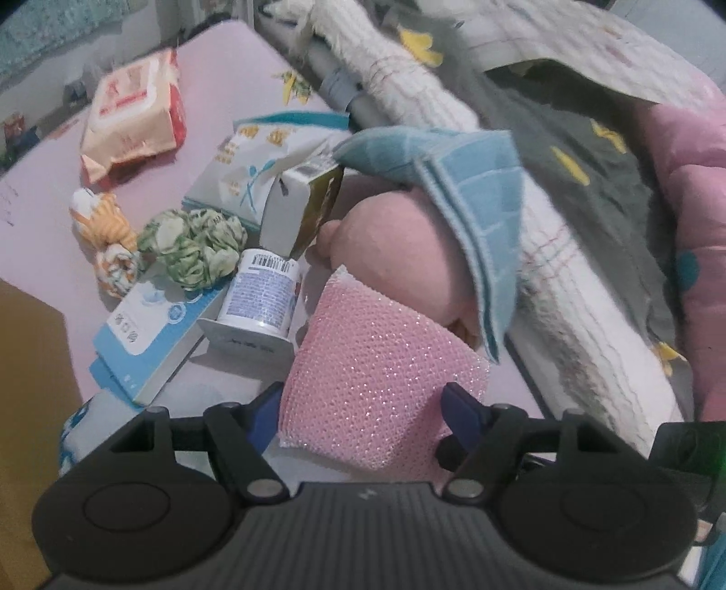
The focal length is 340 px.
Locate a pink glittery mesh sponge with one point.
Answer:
(381, 377)

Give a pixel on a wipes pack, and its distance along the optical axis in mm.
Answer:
(135, 113), 238 mm

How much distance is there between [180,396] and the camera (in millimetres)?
213

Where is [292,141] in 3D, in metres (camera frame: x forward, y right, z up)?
(0.243, -0.055, 0.120)

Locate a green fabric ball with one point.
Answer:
(195, 247)

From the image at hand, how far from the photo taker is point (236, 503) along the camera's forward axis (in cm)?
5.6

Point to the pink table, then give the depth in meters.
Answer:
[217,90], 0.307 meters

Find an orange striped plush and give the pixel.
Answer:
[106, 227]

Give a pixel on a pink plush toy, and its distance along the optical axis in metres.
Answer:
[399, 245], 0.195 metres

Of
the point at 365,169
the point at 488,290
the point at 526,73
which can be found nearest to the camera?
the point at 488,290

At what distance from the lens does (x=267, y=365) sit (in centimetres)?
22.7

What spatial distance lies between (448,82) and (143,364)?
14.18 inches

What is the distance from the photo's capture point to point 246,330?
18.6 centimetres

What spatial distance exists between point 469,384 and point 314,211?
144mm

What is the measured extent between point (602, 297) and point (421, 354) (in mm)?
204

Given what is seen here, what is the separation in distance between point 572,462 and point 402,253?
151 mm

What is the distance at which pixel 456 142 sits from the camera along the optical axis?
0.619 feet

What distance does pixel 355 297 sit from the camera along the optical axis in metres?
0.148

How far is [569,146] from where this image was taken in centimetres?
31.6

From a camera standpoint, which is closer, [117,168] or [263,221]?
[263,221]

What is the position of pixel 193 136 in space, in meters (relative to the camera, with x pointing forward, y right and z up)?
(0.287, -0.171, 0.161)

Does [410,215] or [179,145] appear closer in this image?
[410,215]

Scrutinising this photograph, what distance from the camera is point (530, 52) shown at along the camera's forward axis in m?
0.281
